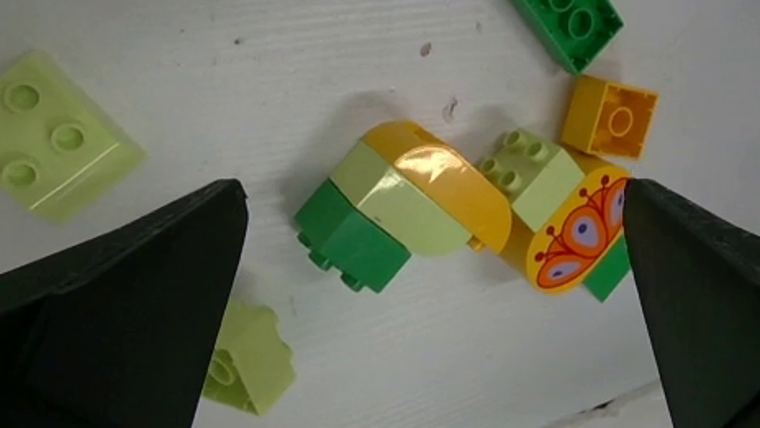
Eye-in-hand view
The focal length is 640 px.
The square green lego at (533,171) is the target. Which way does the pale yellow-green lego at (251,361) have to move in the image to reach it, right or left?
Right
quick one: in the image, would the square green lego at (533,171) go down or up to get to the pale yellow-green lego at (251,361)?
Down
